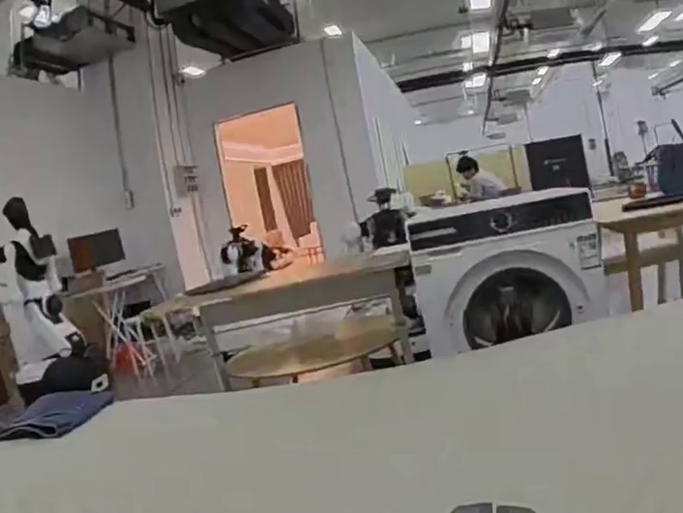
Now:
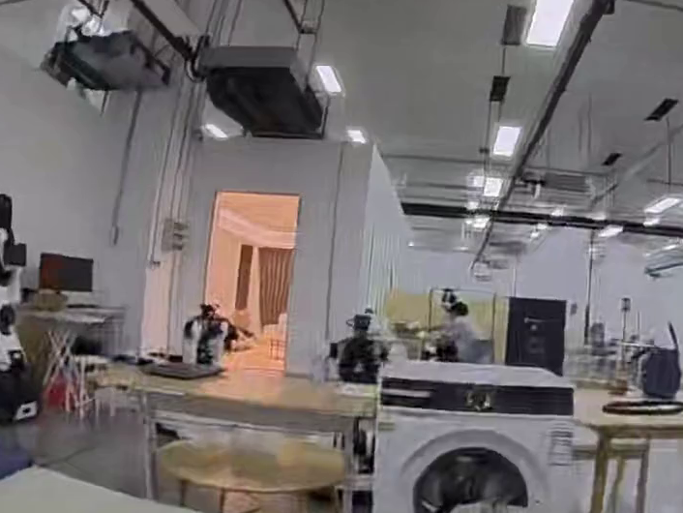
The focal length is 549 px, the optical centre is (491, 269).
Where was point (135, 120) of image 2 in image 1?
[115, 86]
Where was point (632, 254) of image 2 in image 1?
[637, 77]
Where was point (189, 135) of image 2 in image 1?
[170, 82]
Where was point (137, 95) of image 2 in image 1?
[109, 62]
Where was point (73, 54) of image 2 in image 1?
[34, 49]
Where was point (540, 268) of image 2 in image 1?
[549, 112]
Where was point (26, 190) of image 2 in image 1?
[33, 188]
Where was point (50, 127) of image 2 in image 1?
[36, 123]
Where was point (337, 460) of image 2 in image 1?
[390, 323]
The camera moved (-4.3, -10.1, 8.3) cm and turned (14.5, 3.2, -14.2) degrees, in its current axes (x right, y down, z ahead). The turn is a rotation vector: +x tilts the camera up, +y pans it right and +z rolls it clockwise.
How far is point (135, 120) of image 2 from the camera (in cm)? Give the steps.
In image 1: (115, 86)
Lens distortion: too large to triangulate
Depth by eye ≈ 555.6 cm
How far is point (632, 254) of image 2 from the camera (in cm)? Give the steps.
In image 1: (637, 77)
Lens distortion: too large to triangulate
Depth by eye ≈ 914.0 cm
